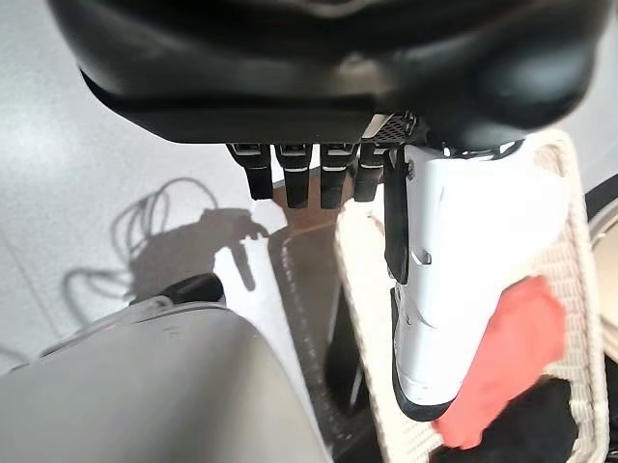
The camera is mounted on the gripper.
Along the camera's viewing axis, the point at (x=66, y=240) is 543 mm out.
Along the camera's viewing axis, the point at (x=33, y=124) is 537 mm out.
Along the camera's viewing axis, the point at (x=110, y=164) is 566 mm out.
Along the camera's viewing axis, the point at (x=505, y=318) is 355 mm out.
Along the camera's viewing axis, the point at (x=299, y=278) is 661 mm out.
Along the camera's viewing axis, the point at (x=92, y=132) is 561 mm out.
